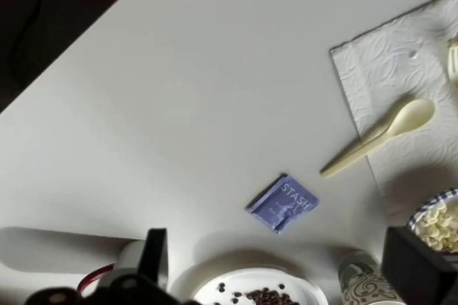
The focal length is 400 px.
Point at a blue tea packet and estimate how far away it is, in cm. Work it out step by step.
Position in the image: (288, 200)
Edge pixels: (264, 222), (303, 187)
Apparent size = √((303 - 264)² + (222 - 187)²) = 52 px
Real size ≈ 7.1 cm
Depth = focal length · real size / apparent size = 400 · 7.1 / 52 = 54.6 cm
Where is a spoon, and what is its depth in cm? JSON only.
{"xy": [415, 114], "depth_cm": 46.2}
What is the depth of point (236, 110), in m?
0.481
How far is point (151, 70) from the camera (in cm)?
46.1
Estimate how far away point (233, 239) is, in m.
0.583
